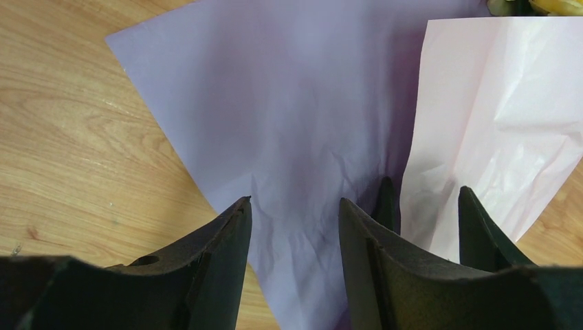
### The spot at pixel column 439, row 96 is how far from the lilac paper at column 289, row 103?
approx. 11.3 cm

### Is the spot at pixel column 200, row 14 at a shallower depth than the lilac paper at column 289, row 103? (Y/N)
Y

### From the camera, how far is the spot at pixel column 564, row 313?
approx. 3.1 cm

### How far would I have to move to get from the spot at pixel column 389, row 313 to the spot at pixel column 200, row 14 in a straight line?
approx. 19.4 cm

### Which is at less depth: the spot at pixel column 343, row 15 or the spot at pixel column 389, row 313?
the spot at pixel column 389, row 313

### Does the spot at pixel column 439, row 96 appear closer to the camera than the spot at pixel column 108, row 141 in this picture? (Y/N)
N

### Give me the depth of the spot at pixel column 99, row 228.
approx. 19.7 cm

